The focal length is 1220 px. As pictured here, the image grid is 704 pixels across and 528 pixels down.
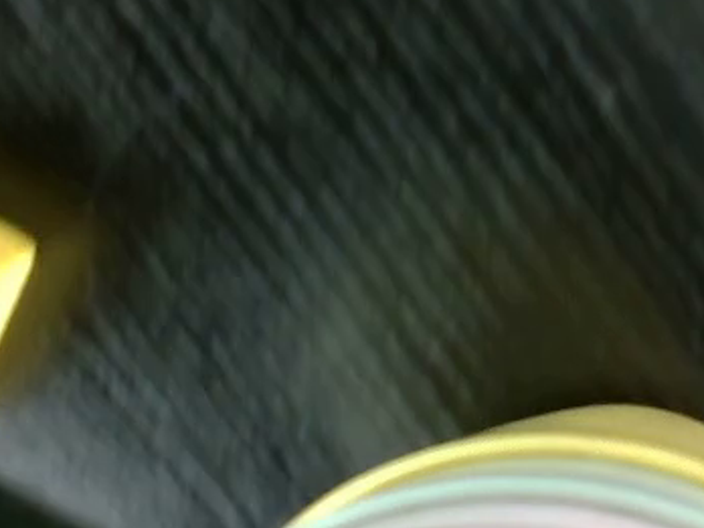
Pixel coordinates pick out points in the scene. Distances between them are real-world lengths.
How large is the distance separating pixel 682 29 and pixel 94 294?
109 millimetres

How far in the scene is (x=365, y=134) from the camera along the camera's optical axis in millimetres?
206

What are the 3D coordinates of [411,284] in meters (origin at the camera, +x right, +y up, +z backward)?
(0.010, -0.003, -0.210)

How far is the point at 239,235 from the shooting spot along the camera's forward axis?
0.211 metres

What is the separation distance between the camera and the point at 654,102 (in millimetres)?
201

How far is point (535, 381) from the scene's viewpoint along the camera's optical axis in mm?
211

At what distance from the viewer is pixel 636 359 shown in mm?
209

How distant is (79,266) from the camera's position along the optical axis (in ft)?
0.701

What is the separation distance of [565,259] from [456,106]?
0.105ft

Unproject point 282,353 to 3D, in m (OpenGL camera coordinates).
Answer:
(-0.012, -0.016, -0.214)

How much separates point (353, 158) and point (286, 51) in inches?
0.83

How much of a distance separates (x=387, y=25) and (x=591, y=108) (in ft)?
0.119

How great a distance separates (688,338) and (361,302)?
0.056 meters

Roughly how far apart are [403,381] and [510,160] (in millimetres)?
43

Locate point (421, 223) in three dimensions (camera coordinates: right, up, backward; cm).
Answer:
(1.2, 0.7, -20.8)

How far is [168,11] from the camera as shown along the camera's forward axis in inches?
8.06

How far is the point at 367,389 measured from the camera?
0.214 meters

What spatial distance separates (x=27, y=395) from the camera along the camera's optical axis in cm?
21.8
